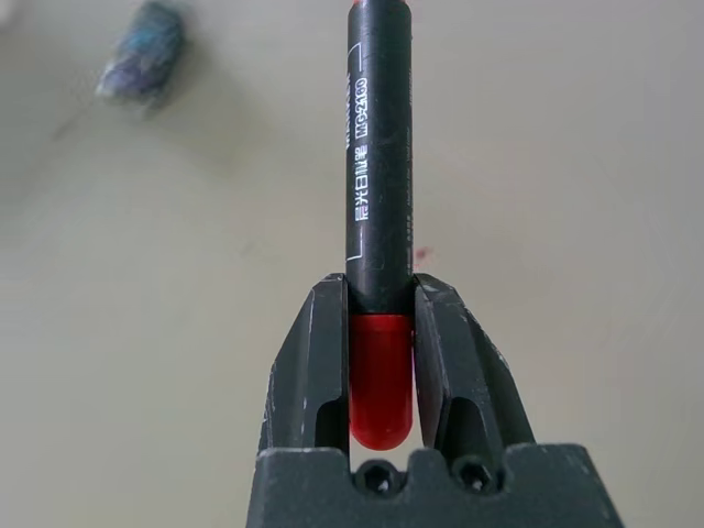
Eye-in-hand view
In this photo, of pixel (x=543, y=461) and pixel (x=210, y=76), the more distant one is pixel (x=210, y=76).
The distance from the camera to pixel (x=249, y=208) is 181 millimeters.
Comparing how far pixel (x=276, y=348) and pixel (x=590, y=206) are from the camera, the nearer is pixel (x=276, y=348).
